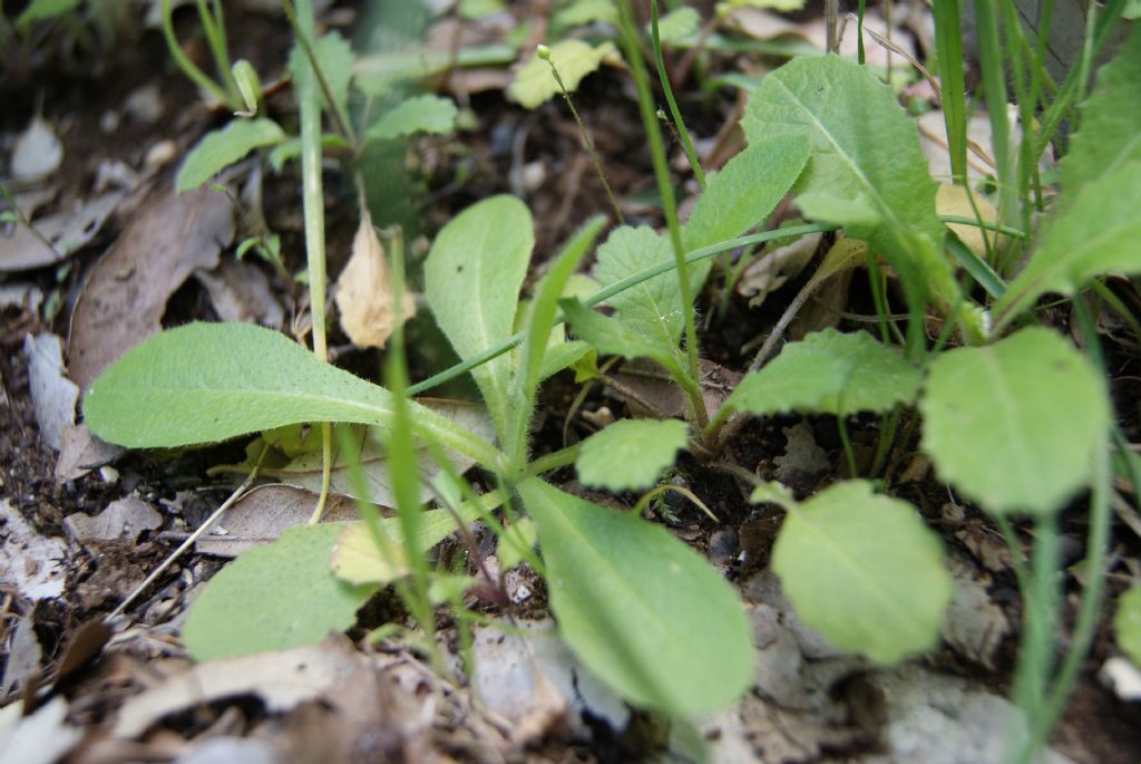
Distance from camera: which is greater, the green stem @ column 607, row 295 or the oval green leaf @ column 640, row 606?
A) the oval green leaf
B) the green stem
B
Which is nearer in depth, the dry brown leaf @ column 145, row 277 or the small green leaflet @ column 828, row 377?
A) the dry brown leaf
B) the small green leaflet
B
How far off is the hairy green leaf @ column 237, row 392 from whoever took this picture?
A) 25.7 cm
B) 17.5 cm
B
How far into the scene is the spot at pixel column 520, row 580, counting from the camera?
A) 4.1 cm
B) 6.5 cm
C) 15.9 cm
D) 10.1 cm
C
What depth would a depth sensor at the camera report for the spot at pixel column 806, row 151?
A) 32.3 cm
B) 16.0 cm
B
the depth at the spot at pixel column 866, row 580?
A) 12.8 cm
B) 5.1 cm
C) 8.1 cm
A
How far away from the viewer does the spot at pixel column 37, row 508 sit?
A) 17.8 cm
B) 33.8 cm
C) 5.0 cm
D) 9.4 cm
A
